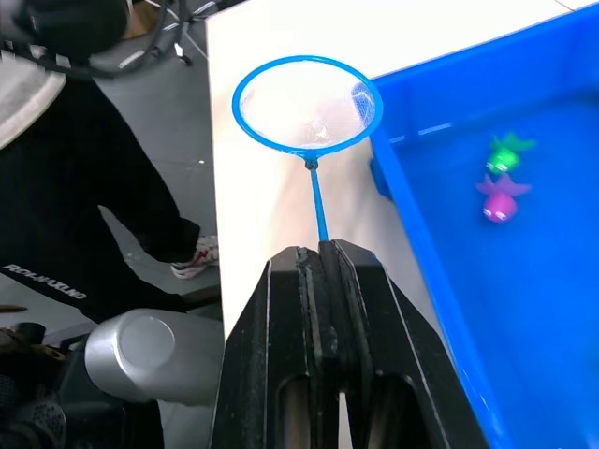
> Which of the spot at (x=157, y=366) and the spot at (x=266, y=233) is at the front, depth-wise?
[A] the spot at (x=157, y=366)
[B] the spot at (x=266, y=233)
[B]
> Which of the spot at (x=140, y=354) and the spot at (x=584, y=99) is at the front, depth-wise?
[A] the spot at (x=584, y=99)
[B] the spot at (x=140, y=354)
[A]
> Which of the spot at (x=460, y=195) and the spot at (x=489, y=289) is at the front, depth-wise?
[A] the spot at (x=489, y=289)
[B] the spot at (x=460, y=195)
[A]
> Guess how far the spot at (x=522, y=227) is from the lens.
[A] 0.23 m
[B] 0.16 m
[A]
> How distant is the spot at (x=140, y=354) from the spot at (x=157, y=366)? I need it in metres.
0.02 m
